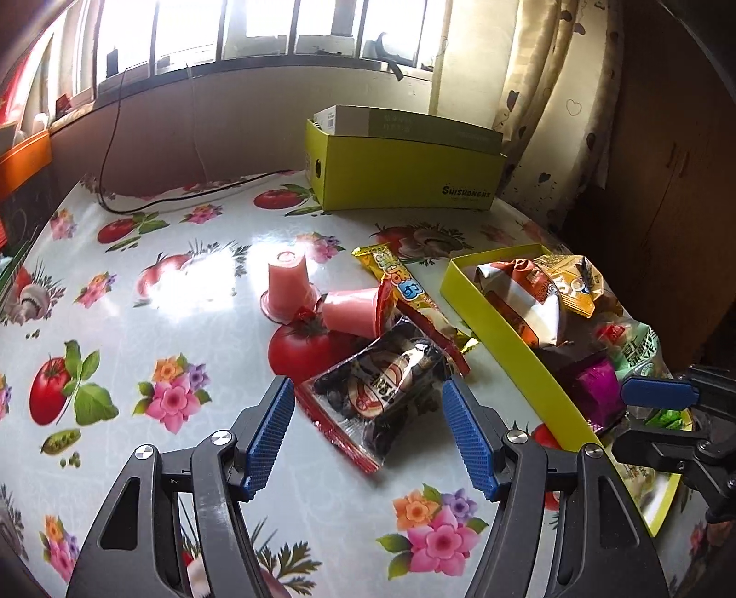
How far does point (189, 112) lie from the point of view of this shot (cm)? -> 35.6
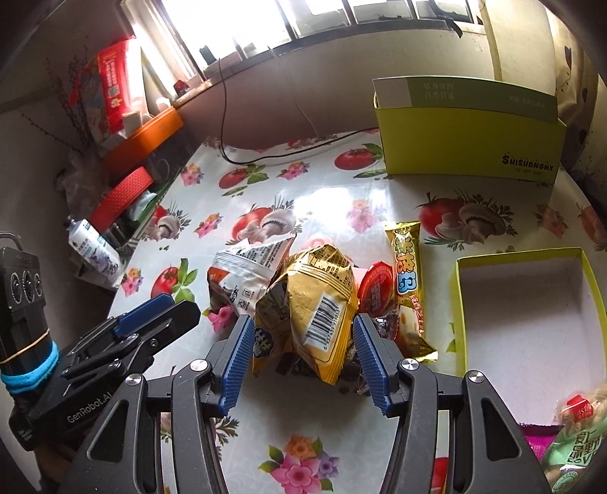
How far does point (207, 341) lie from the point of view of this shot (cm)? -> 22.0
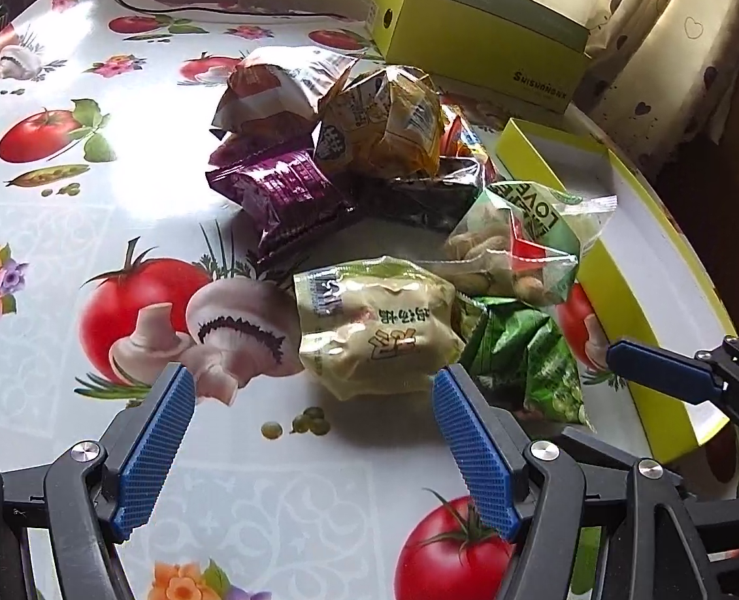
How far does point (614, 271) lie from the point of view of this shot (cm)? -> 21.8
